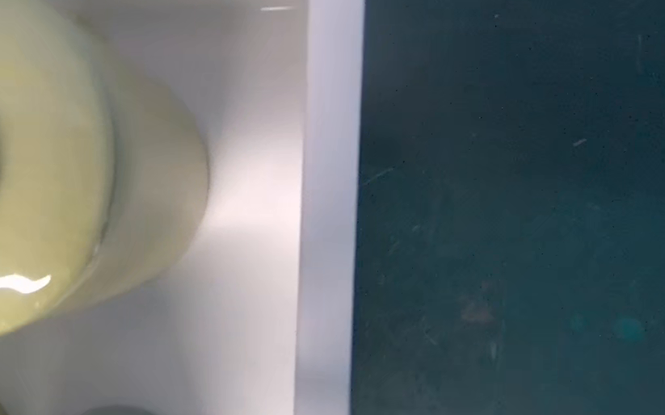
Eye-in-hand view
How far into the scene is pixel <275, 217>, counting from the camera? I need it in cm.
around 19.5 cm

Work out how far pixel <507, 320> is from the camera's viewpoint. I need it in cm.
around 19.3 cm

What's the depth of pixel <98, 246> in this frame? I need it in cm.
around 11.9 cm

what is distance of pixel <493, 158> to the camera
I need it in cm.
around 19.5 cm

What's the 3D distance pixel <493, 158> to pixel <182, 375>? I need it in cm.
around 12.9 cm

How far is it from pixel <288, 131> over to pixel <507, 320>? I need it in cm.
around 9.4 cm

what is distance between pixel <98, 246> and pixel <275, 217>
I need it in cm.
around 8.3 cm

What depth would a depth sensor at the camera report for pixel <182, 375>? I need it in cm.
around 19.4 cm

